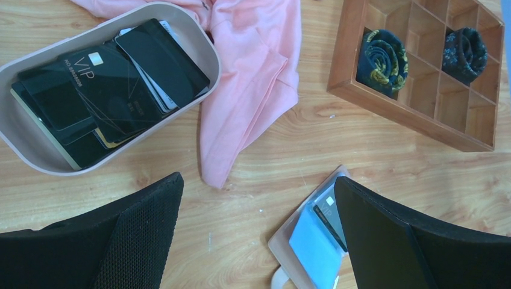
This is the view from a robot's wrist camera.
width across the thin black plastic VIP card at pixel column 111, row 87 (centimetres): 5.4
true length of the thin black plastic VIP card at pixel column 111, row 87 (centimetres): 8.6
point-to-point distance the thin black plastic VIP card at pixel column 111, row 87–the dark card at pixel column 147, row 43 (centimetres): 5.6
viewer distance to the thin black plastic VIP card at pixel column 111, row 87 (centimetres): 23.8
